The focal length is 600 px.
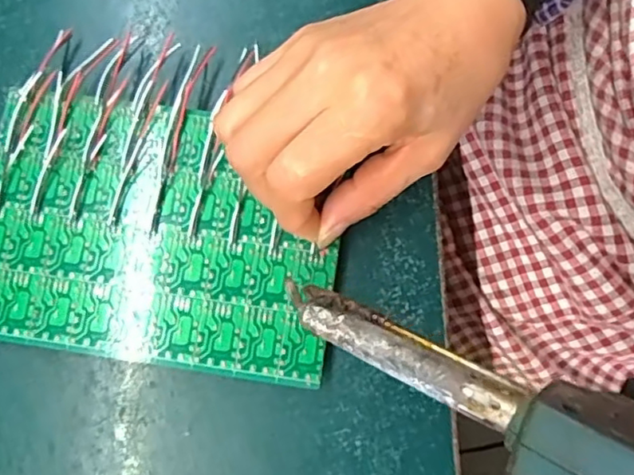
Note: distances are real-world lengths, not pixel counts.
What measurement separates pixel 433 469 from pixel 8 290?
206 mm

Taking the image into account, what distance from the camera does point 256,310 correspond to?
266 millimetres

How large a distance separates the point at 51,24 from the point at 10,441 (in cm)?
20.6

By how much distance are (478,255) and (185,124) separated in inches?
7.87

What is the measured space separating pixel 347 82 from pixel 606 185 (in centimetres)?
18.7

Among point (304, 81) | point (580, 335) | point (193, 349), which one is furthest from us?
point (580, 335)

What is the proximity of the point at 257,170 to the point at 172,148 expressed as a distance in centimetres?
6.6

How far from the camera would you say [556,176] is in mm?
328

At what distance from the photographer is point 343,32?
23.1 cm

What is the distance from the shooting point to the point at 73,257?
270 mm

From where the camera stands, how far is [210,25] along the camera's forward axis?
0.30 meters

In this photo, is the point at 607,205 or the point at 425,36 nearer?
the point at 425,36

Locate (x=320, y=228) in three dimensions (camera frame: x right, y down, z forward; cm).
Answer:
(0.1, -0.4, 25.5)

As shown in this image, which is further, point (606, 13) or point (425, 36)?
point (606, 13)

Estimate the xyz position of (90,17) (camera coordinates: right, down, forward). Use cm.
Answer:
(-11.7, -11.4, 30.7)

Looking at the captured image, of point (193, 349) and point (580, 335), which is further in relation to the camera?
point (580, 335)

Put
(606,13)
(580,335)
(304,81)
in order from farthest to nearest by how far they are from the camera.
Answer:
(580,335) → (606,13) → (304,81)

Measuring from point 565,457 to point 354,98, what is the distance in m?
0.13

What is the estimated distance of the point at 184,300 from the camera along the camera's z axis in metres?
0.27

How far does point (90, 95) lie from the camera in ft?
0.94

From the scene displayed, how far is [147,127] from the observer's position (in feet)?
0.93

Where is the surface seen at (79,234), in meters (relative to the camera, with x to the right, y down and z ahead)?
(-0.109, -0.001, 0.272)

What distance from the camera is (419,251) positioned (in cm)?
28.4
